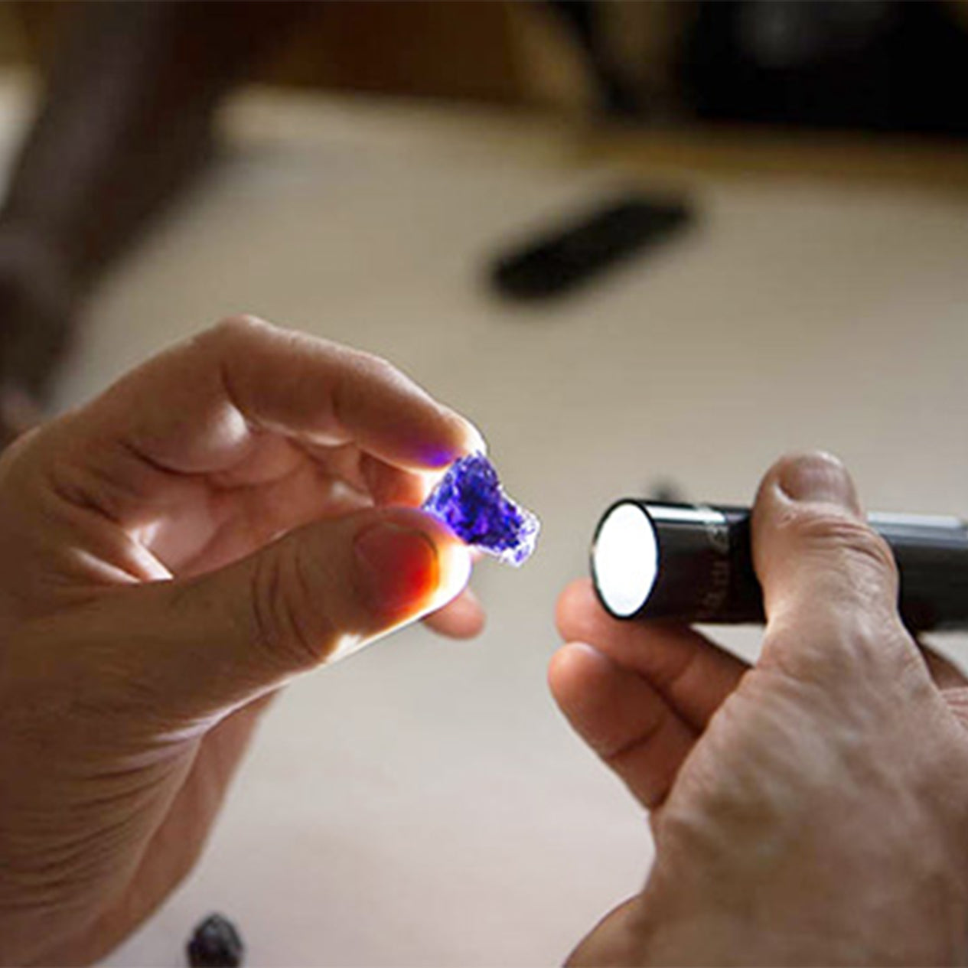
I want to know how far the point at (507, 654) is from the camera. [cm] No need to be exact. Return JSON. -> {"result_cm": 44}
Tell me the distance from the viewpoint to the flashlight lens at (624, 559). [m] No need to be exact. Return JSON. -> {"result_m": 0.37}
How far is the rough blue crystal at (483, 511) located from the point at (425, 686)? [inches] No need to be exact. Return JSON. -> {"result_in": 4}
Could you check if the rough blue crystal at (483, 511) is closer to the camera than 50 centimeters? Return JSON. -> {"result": true}
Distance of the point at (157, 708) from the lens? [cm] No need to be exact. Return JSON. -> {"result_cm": 34}
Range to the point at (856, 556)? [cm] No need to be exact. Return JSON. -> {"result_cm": 34}
